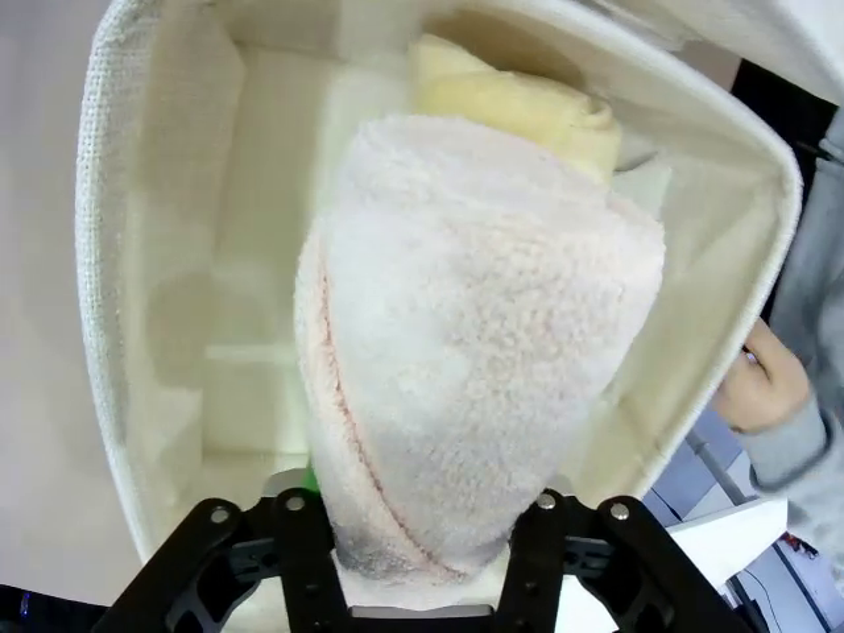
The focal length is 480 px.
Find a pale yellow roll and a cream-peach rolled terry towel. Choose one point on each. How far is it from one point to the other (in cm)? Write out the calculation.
Pale yellow roll: at (516, 106), depth ≈ 14.0 cm
Cream-peach rolled terry towel: at (474, 331), depth ≈ 8.3 cm
Gap across the image ≈ 7.4 cm
Depth gap = 14.0 - 8.3 = 5.7 cm
Distance = √(gap across the image² + depth gap²) = √(7.4² + 5.7²) = 9.3 cm
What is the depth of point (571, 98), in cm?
14.0
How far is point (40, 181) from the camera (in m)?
0.166
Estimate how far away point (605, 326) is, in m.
0.083
